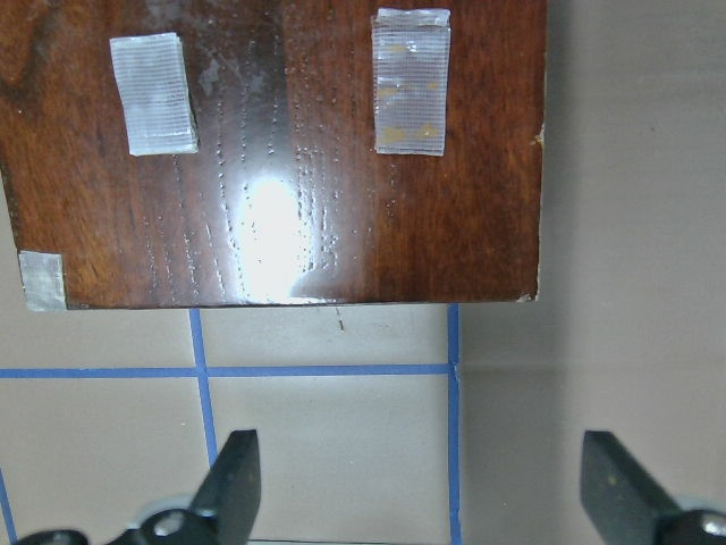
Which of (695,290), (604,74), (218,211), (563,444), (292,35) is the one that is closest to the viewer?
(292,35)

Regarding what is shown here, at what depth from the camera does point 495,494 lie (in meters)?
0.52

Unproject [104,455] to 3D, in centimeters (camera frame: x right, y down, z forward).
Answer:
(-27.6, 19.1, 54.7)

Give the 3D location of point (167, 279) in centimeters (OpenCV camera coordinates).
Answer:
(-10.2, 0.4, 26.4)

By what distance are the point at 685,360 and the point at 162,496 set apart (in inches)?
20.75

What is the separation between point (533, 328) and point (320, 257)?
0.28m

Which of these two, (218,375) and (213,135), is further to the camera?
(218,375)

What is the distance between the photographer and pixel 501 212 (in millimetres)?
243

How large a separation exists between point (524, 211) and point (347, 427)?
0.34 meters

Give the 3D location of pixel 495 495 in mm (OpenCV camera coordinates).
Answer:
(120, 219, 518)

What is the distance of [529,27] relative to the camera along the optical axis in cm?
22.4

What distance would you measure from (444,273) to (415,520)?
0.38 metres

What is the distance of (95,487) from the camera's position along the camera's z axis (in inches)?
21.98

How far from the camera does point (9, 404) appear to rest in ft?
1.77

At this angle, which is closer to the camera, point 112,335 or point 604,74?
point 604,74

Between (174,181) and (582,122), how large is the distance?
0.32 meters

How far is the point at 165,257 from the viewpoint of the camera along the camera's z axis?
0.858 feet

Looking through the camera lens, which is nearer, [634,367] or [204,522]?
[204,522]

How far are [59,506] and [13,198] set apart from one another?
1.484ft

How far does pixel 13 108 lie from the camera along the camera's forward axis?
0.25 meters

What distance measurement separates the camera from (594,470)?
0.13 m

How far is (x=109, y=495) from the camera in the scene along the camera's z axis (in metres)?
0.56

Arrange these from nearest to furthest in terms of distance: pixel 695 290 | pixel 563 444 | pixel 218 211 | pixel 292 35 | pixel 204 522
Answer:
pixel 204 522, pixel 292 35, pixel 218 211, pixel 695 290, pixel 563 444
